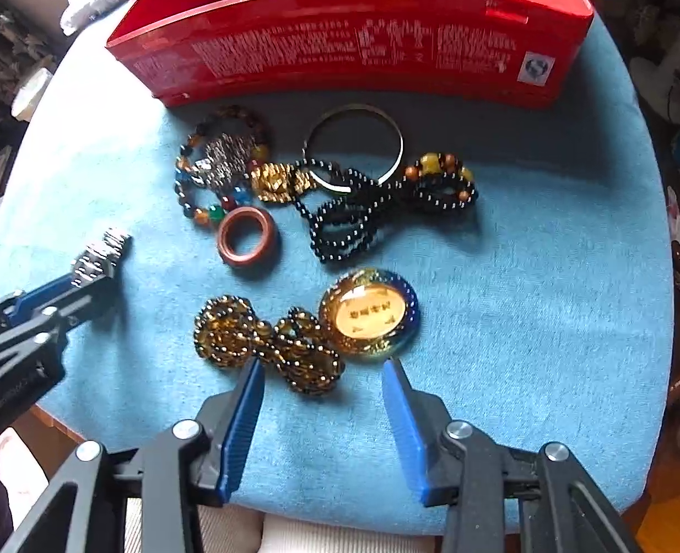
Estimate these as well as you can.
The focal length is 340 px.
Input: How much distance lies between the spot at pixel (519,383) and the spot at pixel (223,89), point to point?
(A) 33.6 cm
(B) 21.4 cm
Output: (B) 21.4 cm
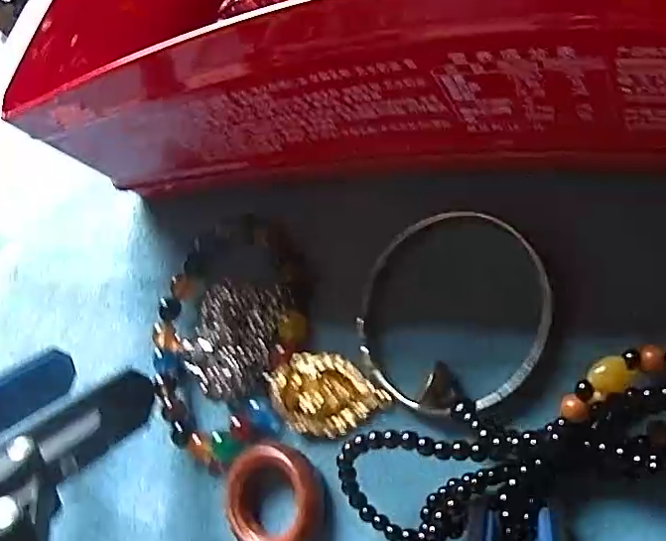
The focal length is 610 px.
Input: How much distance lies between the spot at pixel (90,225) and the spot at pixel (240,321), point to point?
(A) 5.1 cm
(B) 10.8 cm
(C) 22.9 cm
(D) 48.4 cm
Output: (B) 10.8 cm
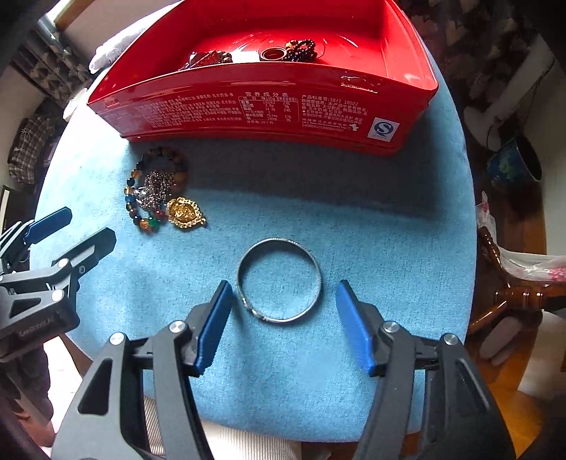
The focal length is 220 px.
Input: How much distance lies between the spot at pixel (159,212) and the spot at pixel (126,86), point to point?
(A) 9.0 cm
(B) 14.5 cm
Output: (B) 14.5 cm
